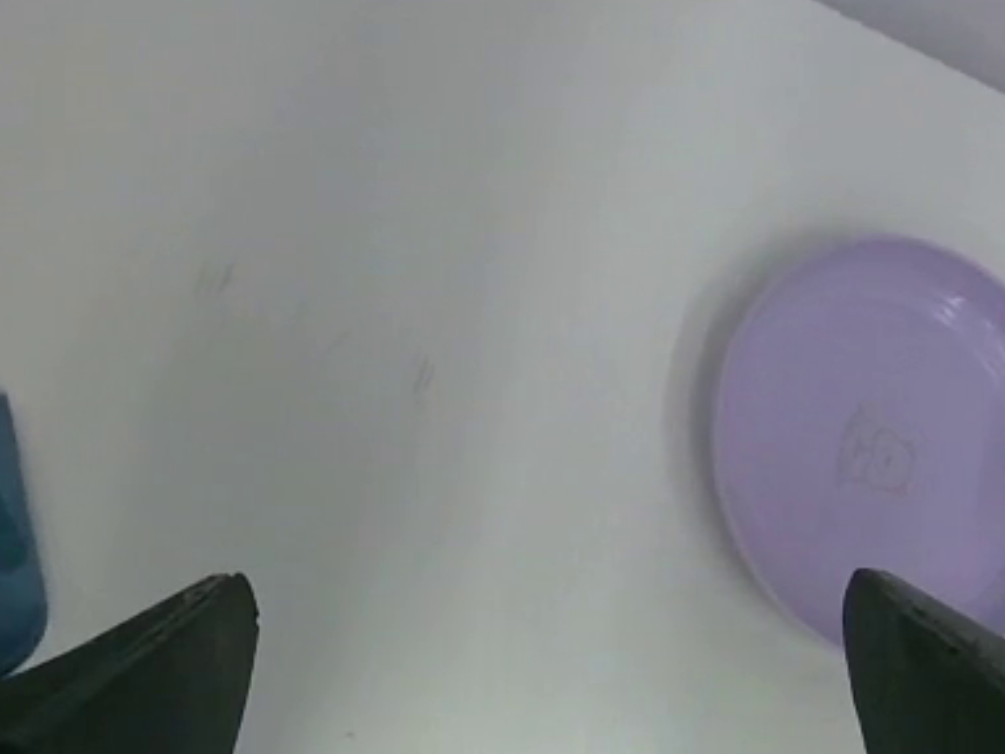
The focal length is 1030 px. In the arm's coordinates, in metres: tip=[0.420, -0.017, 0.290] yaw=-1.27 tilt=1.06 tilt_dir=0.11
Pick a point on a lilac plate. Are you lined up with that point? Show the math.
Lilac plate: pixel (896, 422)
Going straight down, the gripper lands at: (334, 617)
Error right in the image ≈ 0.263 m
Error up in the image ≈ 0.092 m
Image right, in the arm's axes = (cos(yaw), sin(yaw)) = (cos(-1.27), sin(-1.27)) = (0.296, -0.955)
Image up, in the arm's axes = (-sin(yaw), cos(yaw)) = (0.955, 0.296)
Move = error right × image right + error up × image up = 0.263 × (0.296, -0.955) + 0.092 × (0.955, 0.296) = (0.166, -0.224) m
New position = tip + move = (0.420, -0.017) + (0.166, -0.224) = (0.586, -0.241) m
Length of the move = √(0.166² + (-0.224)²) = 0.279 m
Lined up (within 0.02 m)? 0.279 ≥ 0.02, so no
